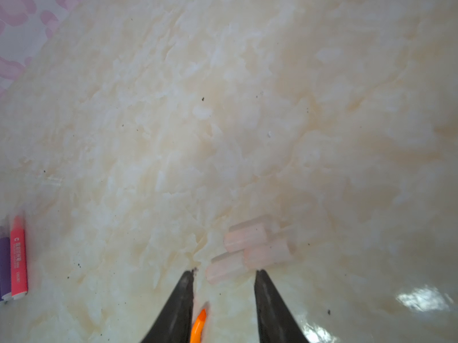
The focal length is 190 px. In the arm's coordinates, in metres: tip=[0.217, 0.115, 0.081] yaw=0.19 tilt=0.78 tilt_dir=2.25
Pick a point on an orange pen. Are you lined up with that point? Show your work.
Orange pen: at (198, 324)
Where the gripper would land if lowered vertically: (259, 253)
Offset right in the picture ~ -0.053 m
Offset up in the picture ~ -0.056 m
Picture right, in the arm's axes = (cos(yaw), sin(yaw)) = (cos(0.19), sin(0.19)) = (0.982, 0.189)
Picture up, in the arm's axes = (-sin(yaw), cos(yaw)) = (-0.189, 0.982)
Move = offset right * picture right + offset up * picture up = -0.053 * (0.982, 0.189) + (-0.056) * (-0.189, 0.982) = (-0.041, -0.065) m
New position = tip + move = (0.217, 0.115) + (-0.041, -0.065) = (0.176, 0.050) m
Length of the move = sqrt((-0.041)**2 + (-0.065)**2) = 0.077 m
Lined up (within 0.02 m)? 0.077 >= 0.02, so no
